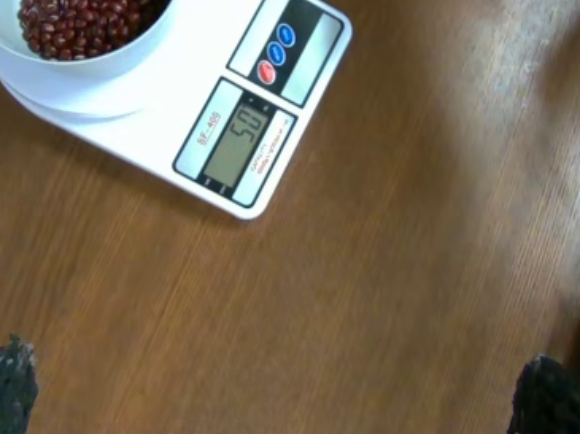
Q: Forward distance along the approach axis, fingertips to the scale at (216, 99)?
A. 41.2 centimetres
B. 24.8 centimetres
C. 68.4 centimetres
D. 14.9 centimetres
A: B
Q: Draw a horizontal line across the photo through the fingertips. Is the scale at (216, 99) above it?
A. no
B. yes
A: B
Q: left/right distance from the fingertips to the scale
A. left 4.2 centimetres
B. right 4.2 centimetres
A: A
